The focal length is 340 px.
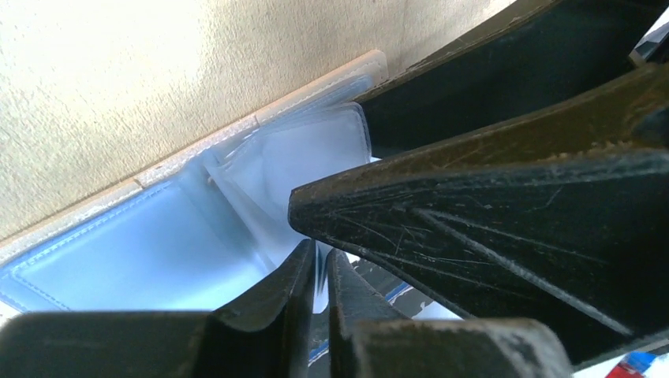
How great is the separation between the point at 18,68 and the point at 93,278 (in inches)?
2.68

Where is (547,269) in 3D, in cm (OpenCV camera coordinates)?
(4.7, 1.8, 7.6)

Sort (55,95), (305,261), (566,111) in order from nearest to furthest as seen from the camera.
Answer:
(566,111) < (55,95) < (305,261)

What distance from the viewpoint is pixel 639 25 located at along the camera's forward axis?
80mm

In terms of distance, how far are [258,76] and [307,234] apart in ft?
0.187

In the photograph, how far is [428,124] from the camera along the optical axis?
108mm

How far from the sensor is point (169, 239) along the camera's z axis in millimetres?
121

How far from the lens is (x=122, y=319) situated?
3.2 centimetres

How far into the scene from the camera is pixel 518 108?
99 millimetres

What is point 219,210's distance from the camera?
12.6 centimetres

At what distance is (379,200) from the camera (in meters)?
0.079

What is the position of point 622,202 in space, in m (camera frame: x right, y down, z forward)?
(0.053, 0.002, 0.063)

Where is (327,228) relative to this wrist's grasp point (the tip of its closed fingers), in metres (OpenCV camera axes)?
(0.005, -0.014, -0.056)

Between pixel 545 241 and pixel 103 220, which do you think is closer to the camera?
pixel 545 241

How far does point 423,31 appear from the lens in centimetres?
14.4

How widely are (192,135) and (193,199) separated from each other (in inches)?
0.89

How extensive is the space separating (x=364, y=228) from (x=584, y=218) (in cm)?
4.8

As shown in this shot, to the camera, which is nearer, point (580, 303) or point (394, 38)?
point (580, 303)

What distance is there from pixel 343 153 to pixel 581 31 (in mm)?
75

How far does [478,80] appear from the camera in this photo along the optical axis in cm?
9.5

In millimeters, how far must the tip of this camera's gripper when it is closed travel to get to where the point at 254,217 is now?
33

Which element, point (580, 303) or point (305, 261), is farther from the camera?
point (305, 261)

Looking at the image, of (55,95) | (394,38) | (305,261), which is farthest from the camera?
(394,38)

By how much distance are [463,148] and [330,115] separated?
5.7cm

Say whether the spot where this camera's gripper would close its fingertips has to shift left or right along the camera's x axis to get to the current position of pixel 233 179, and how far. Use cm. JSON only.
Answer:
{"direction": "left", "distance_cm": 3.0}

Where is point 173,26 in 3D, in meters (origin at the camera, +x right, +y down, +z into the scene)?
(-0.046, -0.046, 0.094)
